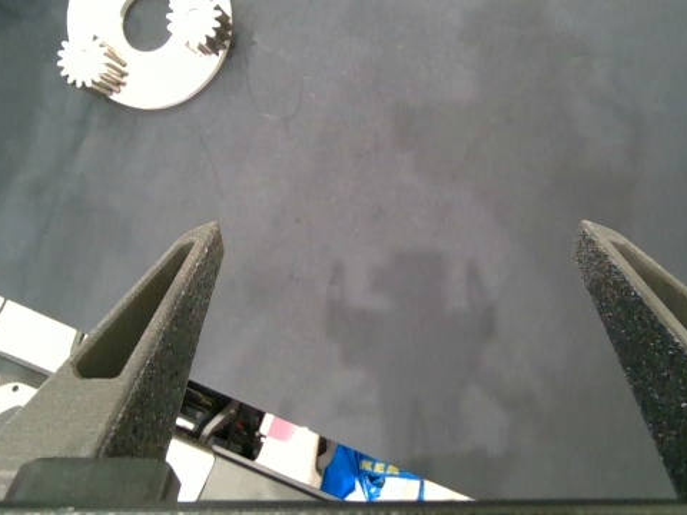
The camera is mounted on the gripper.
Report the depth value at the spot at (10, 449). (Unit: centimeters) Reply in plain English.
The depth is 6.8 centimeters.

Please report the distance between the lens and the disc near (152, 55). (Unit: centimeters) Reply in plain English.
It's roughly 37.8 centimeters from the lens.

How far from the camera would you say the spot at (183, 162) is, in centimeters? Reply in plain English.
Close to 38.8 centimeters.

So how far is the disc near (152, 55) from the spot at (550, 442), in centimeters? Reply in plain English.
That's roughly 44.3 centimeters.

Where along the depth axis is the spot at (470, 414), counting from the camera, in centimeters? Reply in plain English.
Approximately 36.5 centimeters.

